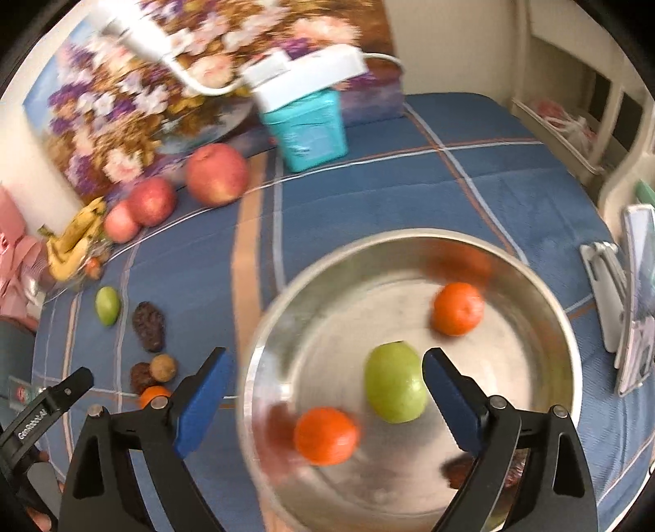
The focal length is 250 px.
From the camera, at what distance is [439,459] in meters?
0.12

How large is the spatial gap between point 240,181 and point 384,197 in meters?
0.16

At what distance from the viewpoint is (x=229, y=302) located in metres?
0.21

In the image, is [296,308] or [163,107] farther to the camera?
[163,107]

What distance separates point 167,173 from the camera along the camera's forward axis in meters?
0.31

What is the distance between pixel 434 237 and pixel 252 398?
0.17m

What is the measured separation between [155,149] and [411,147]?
1.180 ft

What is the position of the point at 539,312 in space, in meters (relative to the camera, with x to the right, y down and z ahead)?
(0.149, 0.022, 0.128)

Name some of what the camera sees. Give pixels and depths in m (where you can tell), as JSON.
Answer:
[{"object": "steel bowl", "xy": [545, 295]}, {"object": "green fruit", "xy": [395, 383], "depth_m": 0.127}]

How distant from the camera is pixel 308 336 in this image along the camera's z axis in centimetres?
18.0

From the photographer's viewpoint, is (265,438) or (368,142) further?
(368,142)

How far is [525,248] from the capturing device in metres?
0.17

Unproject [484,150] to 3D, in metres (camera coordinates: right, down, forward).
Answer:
(0.193, -0.159, 0.231)

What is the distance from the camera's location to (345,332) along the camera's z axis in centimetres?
18.1

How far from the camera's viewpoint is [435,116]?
0.28m

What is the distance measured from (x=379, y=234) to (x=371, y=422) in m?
0.13

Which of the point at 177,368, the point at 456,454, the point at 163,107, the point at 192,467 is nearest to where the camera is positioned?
the point at 456,454

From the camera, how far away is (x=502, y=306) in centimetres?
15.2
